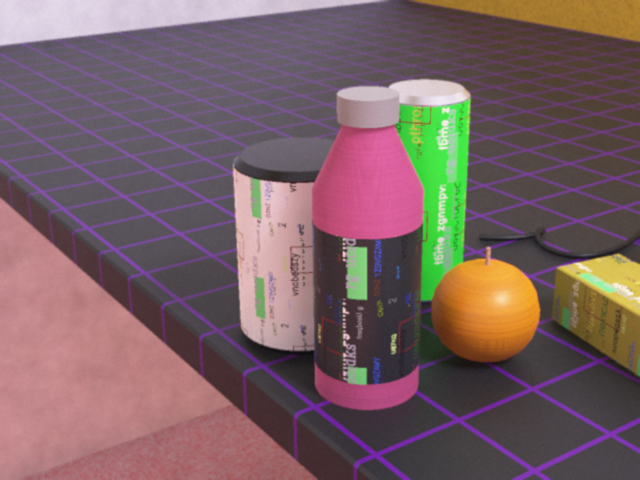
Question: Which is at less depth: point (551, 36) or point (345, 310)?
(A) point (551, 36)
(B) point (345, 310)
Answer: (B) point (345, 310)

Question: What's the camera's distance to the bottle at (367, 257)?
(A) 100.2 cm
(B) 46.4 cm
Answer: (B) 46.4 cm

Question: need distance point (1, 272) to the bottle at (367, 257)
(A) 270.7 cm
(B) 122.8 cm
(C) 182.4 cm
Answer: (B) 122.8 cm

Question: Can you tell how far point (471, 234) is from the camera?
(A) 179.5 cm
(B) 283.4 cm
(C) 113.6 cm
(D) 72.0 cm
Answer: (D) 72.0 cm

Question: Please determine whether point (613, 377) is closer to the camera than point (1, 272).
(A) No
(B) Yes
Answer: (B) Yes

Question: I'm wondering how far point (439, 302) is from point (345, 310).
(A) 7.3 cm
(B) 3.5 cm
Answer: (A) 7.3 cm

Question: Calculate the distance from point (551, 36) to point (593, 416).
(A) 107.6 cm
(B) 51.9 cm
(C) 12.1 cm
(D) 25.0 cm
Answer: (A) 107.6 cm

